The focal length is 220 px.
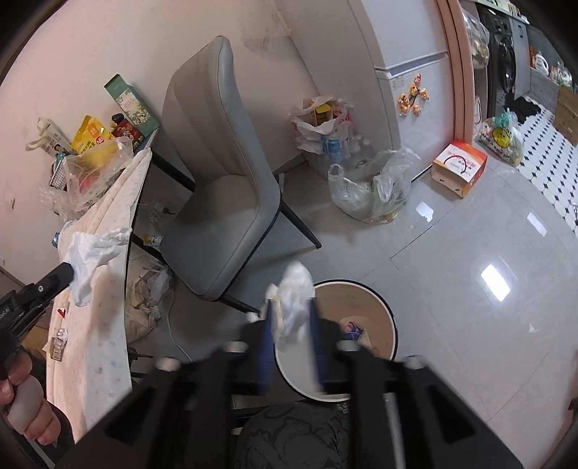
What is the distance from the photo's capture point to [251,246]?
0.599 m

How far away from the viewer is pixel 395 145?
744mm

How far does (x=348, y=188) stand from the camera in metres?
0.817

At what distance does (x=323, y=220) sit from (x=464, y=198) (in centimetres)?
69.9

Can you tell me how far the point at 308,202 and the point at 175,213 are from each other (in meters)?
0.768

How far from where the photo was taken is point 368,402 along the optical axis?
0.050 meters

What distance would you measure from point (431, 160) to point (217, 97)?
960 mm

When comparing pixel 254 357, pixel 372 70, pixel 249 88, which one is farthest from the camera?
pixel 249 88

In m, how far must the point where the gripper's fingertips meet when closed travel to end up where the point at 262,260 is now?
0.944

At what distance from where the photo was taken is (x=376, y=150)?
0.881 metres

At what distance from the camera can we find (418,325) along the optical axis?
2.128 ft

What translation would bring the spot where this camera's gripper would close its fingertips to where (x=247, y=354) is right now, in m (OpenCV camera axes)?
(-0.016, 0.002, -0.056)

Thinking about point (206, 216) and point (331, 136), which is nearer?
point (206, 216)

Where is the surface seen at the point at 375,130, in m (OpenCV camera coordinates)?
(0.365, -0.495, 0.796)

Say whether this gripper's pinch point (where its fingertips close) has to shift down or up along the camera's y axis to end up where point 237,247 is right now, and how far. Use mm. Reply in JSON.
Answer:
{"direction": "up", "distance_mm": 37}

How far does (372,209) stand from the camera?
84.2cm

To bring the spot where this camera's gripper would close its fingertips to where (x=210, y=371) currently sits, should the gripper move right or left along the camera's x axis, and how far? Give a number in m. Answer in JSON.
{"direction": "left", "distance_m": 0.027}

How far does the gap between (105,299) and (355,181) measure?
2.912 feet

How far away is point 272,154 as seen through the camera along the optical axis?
1.154 meters

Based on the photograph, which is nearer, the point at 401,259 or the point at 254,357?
the point at 254,357

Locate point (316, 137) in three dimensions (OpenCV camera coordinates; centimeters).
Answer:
(11.6, -46.8, 86.1)

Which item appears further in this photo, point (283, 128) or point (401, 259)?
point (283, 128)

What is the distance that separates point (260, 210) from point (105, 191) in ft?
1.625

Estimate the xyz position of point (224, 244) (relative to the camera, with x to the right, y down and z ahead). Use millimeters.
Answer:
(-175, -10, 590)

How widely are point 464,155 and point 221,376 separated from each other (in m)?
1.170

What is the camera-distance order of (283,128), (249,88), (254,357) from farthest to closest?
(283,128)
(249,88)
(254,357)

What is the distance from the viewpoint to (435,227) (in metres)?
0.778
